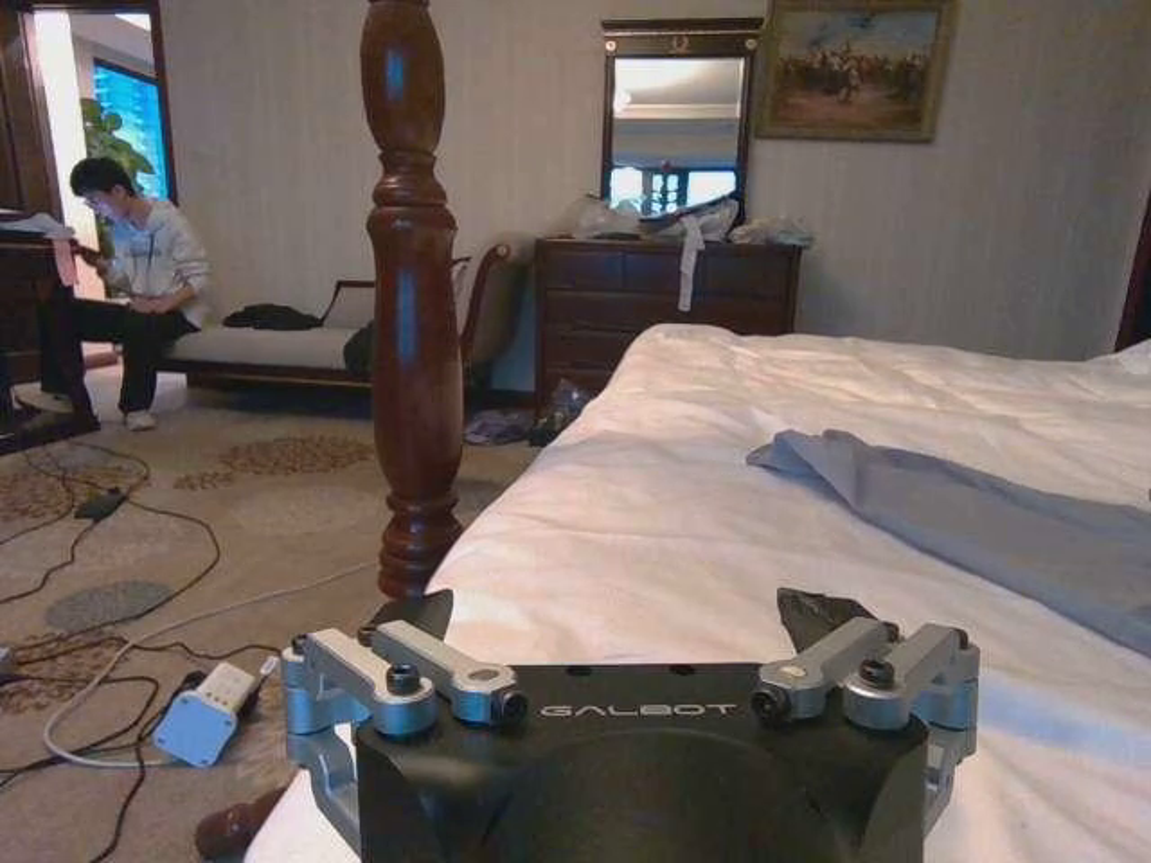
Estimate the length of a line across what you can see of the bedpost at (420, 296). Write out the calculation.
True size ≈ 7.5 cm
Edges: (376, 298), (452, 296)
Apparent size = √((452 − 376)² + (298 − 296)²) = 76 px
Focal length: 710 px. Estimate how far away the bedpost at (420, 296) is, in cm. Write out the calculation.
Distance from the camera = focal length × true size / apparent size = 710 × 7.5 / 76 = 70.1 cm
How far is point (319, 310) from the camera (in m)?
3.922
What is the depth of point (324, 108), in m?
3.670
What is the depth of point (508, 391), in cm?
384.0
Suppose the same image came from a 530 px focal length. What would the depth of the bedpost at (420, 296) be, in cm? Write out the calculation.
Distance from the camera = focal length × true size / apparent size = 530 × 7.5 / 76 = 52.3 cm
